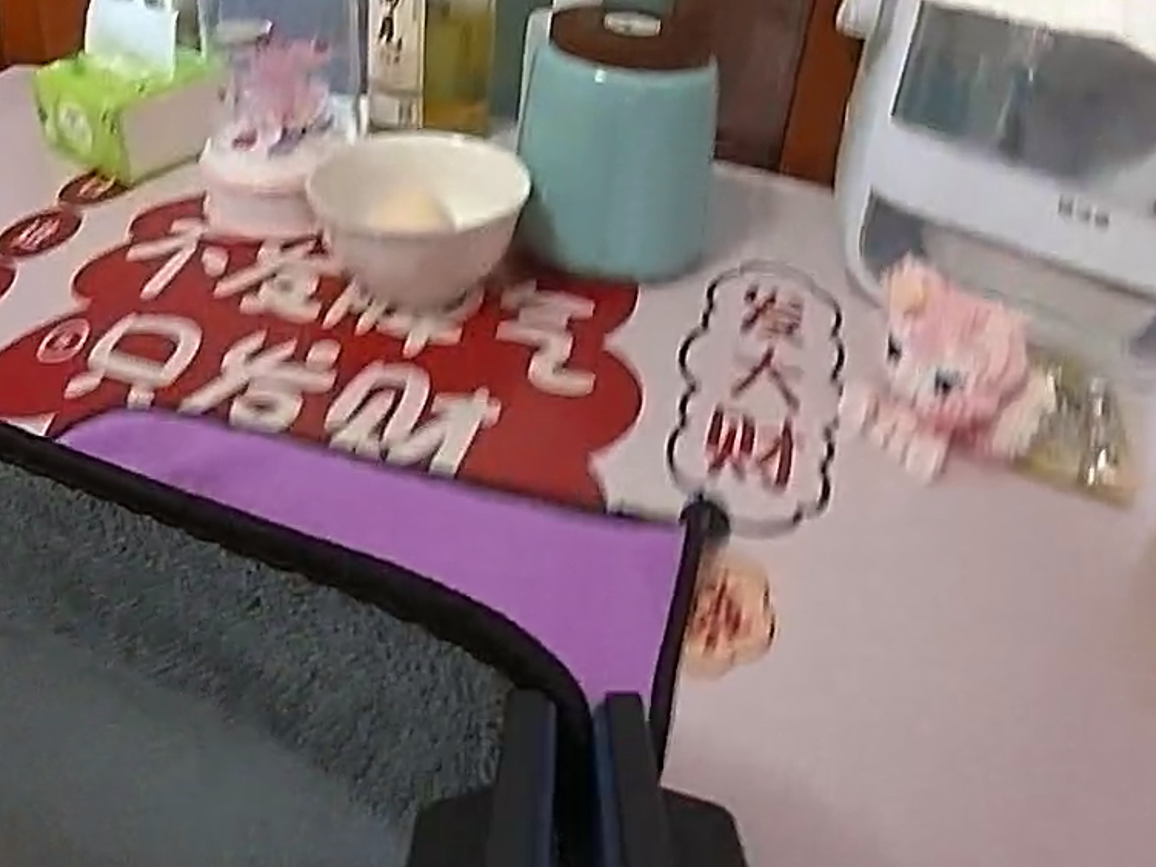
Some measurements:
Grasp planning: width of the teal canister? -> Somewhere near 4.1 inches.
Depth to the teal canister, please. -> Around 17.4 inches.
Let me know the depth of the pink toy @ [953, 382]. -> The pink toy @ [953, 382] sits about 15.7 inches away.
